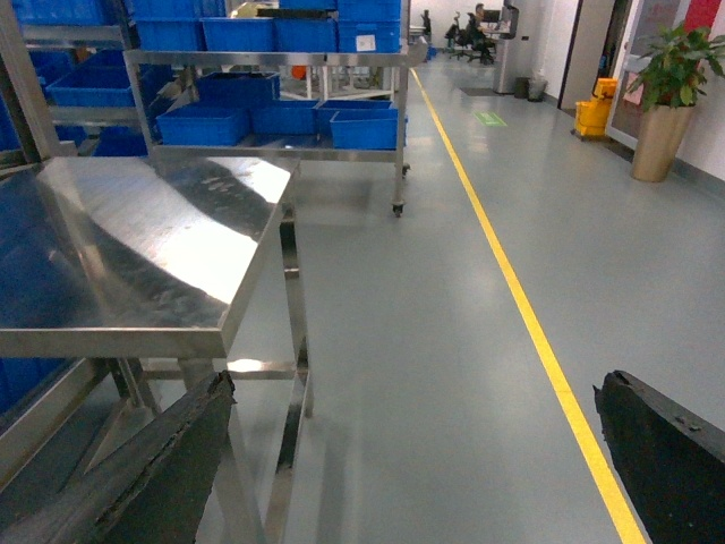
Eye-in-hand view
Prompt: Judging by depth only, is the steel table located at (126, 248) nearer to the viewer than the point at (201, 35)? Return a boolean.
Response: True

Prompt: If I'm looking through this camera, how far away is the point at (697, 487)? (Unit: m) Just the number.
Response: 0.07

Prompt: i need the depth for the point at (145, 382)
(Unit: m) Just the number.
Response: 1.31

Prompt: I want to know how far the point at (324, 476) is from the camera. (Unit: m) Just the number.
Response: 1.21

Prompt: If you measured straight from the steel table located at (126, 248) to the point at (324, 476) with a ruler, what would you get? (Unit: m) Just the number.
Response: 0.85

